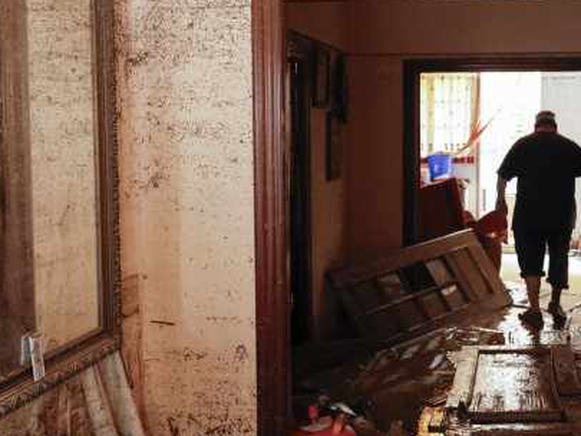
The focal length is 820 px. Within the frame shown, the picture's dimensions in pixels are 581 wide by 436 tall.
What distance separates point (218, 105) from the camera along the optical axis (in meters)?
3.08

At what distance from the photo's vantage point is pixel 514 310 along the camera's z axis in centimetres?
723

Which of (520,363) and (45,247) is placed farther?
(520,363)

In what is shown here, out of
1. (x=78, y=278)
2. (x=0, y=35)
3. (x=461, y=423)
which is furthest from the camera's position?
(x=461, y=423)

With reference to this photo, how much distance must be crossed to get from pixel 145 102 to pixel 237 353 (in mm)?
1001

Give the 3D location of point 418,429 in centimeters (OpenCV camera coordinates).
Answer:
(73, 120, 464)

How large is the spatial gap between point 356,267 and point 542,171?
173 cm

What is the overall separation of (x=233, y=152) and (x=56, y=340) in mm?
903

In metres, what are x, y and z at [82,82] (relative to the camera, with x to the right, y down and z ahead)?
(-0.67, -0.44, 2.77)

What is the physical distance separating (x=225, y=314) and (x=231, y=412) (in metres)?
0.38

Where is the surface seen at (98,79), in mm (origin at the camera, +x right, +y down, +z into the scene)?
(-638, -467, 2864)

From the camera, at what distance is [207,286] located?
3.19 meters

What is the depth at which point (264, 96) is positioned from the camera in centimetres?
302

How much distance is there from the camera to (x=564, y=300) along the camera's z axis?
7.82 m

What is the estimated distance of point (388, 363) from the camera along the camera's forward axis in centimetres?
579

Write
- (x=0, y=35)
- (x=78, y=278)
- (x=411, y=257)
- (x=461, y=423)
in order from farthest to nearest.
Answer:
(x=411, y=257)
(x=461, y=423)
(x=78, y=278)
(x=0, y=35)

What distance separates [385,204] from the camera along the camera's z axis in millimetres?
7334

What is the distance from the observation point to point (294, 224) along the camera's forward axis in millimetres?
5832

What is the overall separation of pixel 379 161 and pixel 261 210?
4.37m

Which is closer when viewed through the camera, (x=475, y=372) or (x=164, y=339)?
(x=164, y=339)

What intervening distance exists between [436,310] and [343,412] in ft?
8.95

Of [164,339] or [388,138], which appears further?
[388,138]

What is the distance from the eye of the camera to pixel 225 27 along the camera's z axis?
9.94 ft
